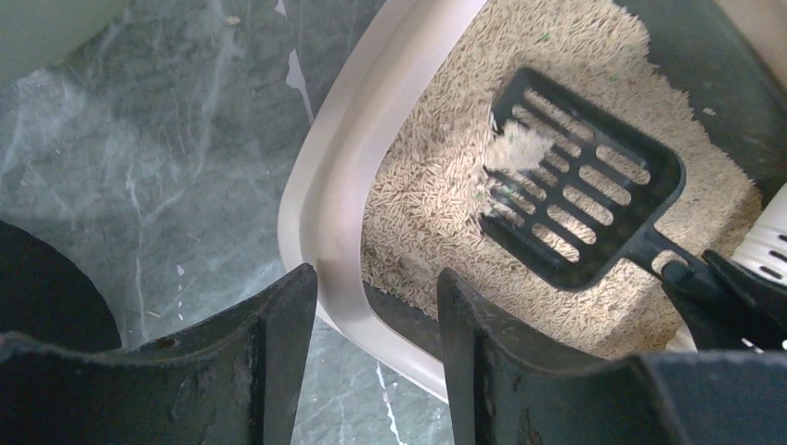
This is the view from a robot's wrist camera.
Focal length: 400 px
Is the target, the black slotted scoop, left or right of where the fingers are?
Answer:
Right
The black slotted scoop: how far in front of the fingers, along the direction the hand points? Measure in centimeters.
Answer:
Approximately 9.4 centimeters
